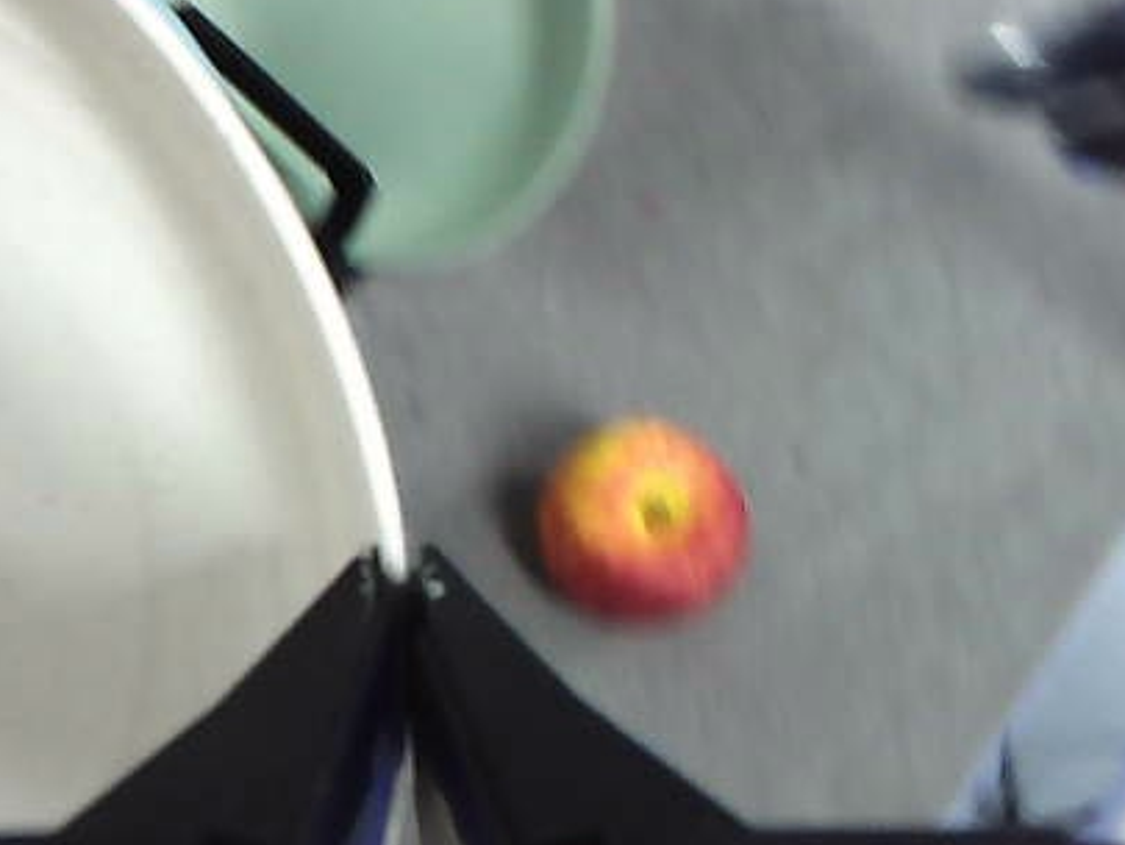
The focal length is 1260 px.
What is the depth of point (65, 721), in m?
0.163
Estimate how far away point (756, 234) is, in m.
0.575
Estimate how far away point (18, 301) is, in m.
0.156
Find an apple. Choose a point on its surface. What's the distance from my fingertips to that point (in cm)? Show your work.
Where the fingertips would meet: at (398, 590), depth ≈ 13.3 cm
Apple: at (640, 507), depth ≈ 42.9 cm
Ahead = object depth - fingertip depth = 42.9 - 13.3 = 29.6 cm
Right of the fingertips ≈ 8.2 cm
Down from the fingertips ≈ 3.1 cm
Total distance = sqrt(ahead^2 + right^2 + down^2) = sqrt(29.6^2 + 8.2^2 + 3.1^2) = 30.9 cm
